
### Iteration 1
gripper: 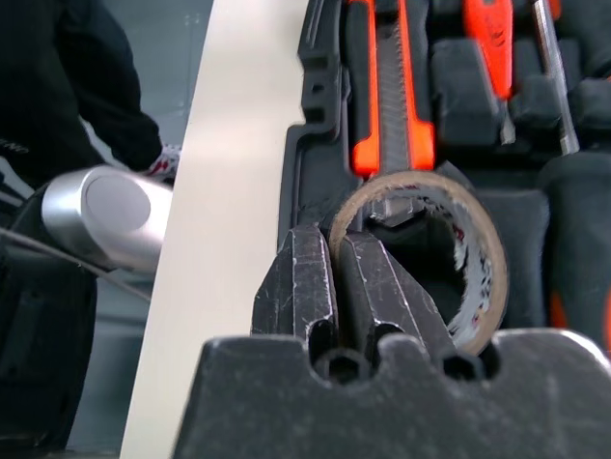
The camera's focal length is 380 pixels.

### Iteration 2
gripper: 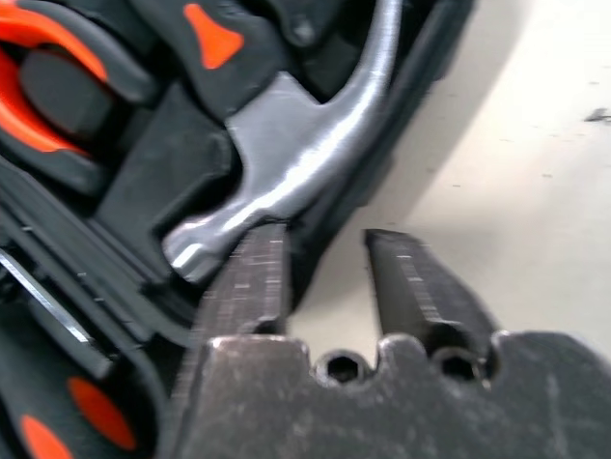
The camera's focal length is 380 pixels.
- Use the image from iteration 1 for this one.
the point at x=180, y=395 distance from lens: 13 cm.
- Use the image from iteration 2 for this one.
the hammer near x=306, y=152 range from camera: 11 cm.
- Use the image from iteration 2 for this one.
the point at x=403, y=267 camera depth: 7 cm.
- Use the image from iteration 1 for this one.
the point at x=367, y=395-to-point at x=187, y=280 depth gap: 10 cm.
